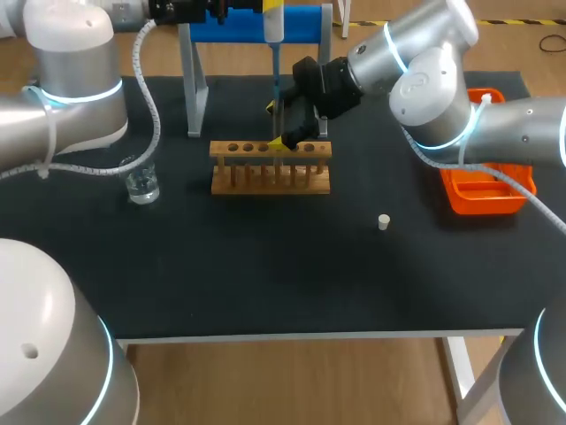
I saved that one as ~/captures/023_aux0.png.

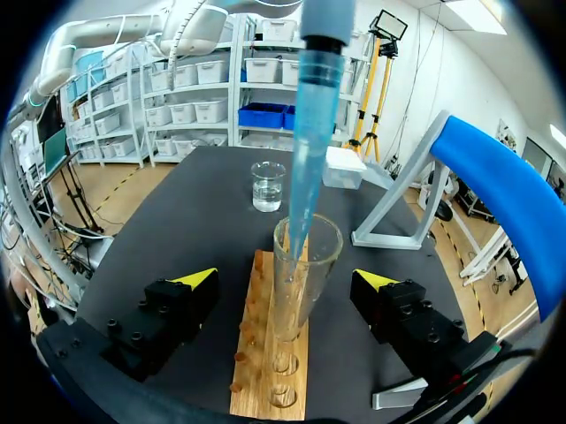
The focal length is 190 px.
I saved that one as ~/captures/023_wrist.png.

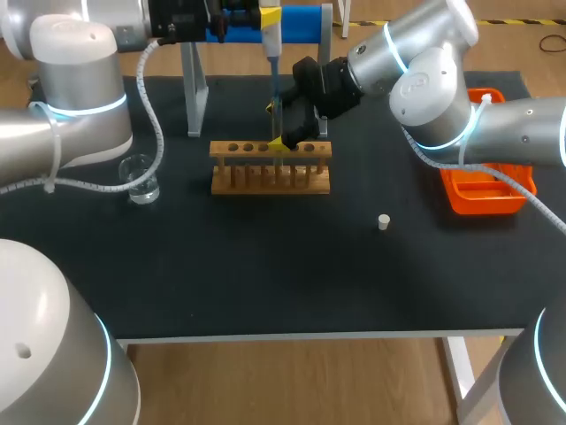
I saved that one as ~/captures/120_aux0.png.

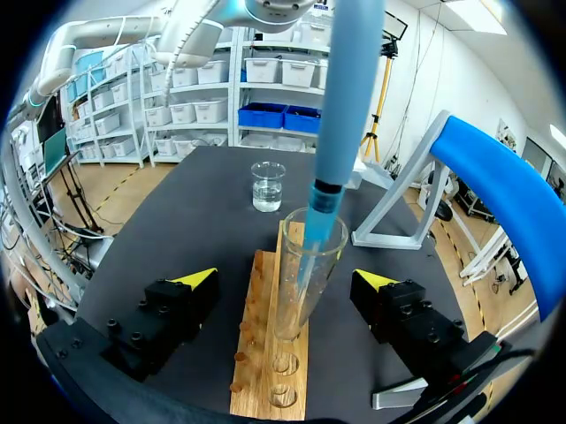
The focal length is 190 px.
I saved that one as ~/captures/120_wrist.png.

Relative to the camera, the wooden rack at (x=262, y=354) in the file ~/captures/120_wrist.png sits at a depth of 15.7cm.
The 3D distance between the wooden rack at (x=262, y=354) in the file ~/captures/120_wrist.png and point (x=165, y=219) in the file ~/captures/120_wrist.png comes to 30.7cm.
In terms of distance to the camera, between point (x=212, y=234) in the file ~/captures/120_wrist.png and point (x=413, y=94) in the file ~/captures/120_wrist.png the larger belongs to point (x=413, y=94) in the file ~/captures/120_wrist.png.
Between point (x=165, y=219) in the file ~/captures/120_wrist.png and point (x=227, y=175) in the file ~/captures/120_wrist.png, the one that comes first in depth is point (x=165, y=219) in the file ~/captures/120_wrist.png.
